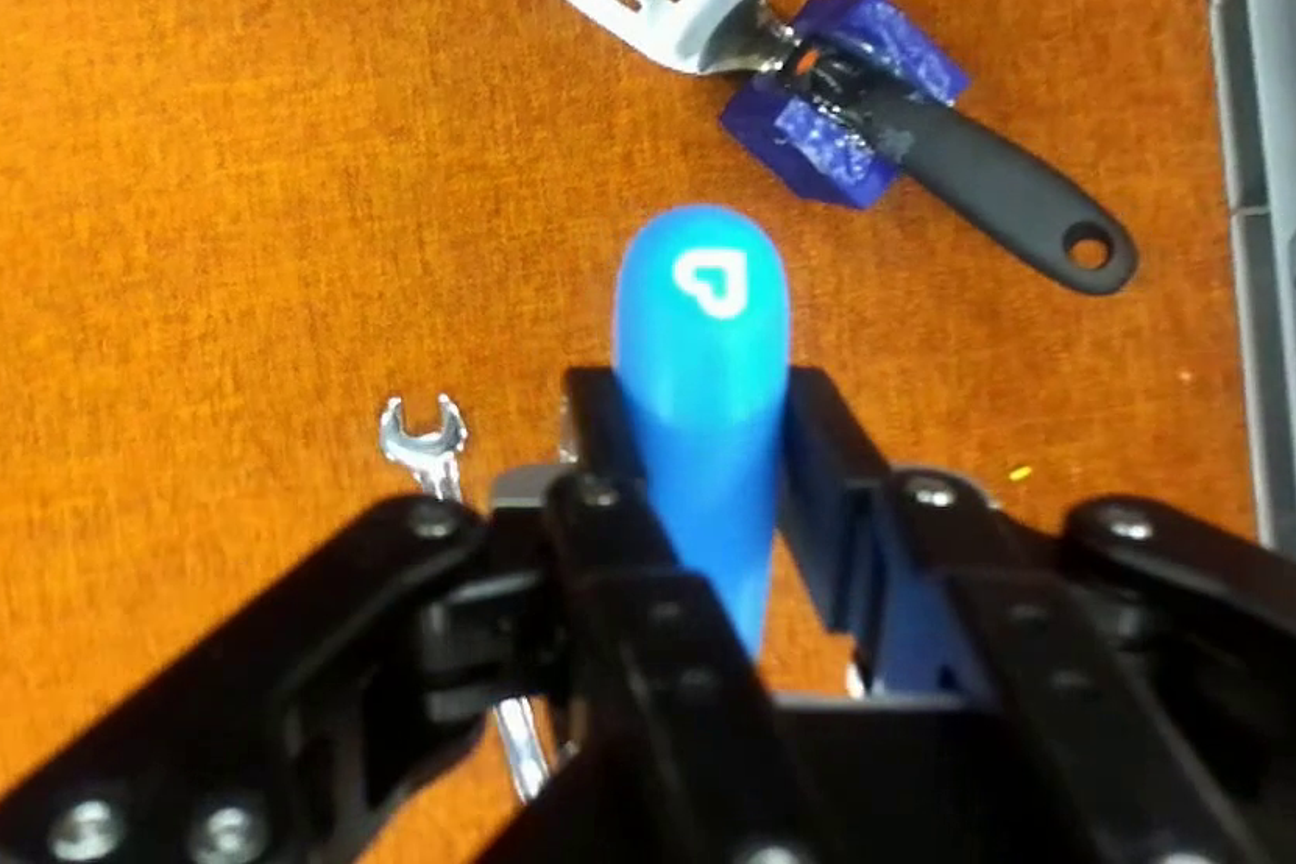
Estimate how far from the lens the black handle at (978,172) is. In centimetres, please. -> About 32 centimetres.
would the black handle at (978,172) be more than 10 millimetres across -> Yes.
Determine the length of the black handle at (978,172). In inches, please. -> About 4 inches.
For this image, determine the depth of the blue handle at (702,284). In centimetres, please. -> About 15 centimetres.
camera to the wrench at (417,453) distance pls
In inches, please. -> About 15 inches.
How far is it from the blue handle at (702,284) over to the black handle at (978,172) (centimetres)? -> About 21 centimetres.
